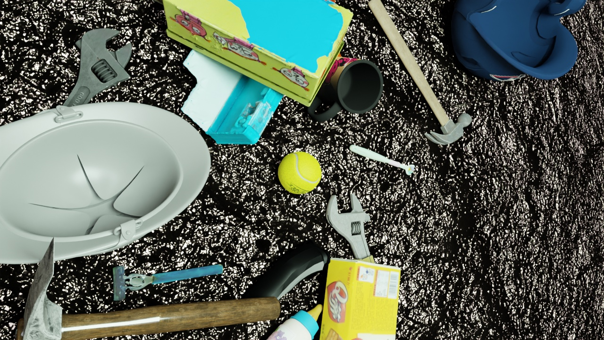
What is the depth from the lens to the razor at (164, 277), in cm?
57.1
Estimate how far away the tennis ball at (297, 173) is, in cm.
66.7
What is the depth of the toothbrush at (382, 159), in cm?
79.5
